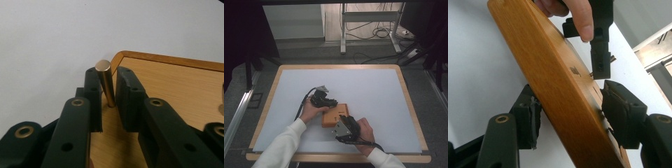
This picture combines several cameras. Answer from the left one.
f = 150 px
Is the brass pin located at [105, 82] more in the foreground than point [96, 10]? Yes.
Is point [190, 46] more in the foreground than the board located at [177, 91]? No.
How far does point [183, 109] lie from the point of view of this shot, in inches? It's roughly 4.5 inches from the lens.
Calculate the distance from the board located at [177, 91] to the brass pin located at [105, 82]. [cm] About 7.7 centimeters.
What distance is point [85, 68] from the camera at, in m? Its depth is about 0.146 meters.
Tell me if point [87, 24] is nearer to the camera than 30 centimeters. Yes.
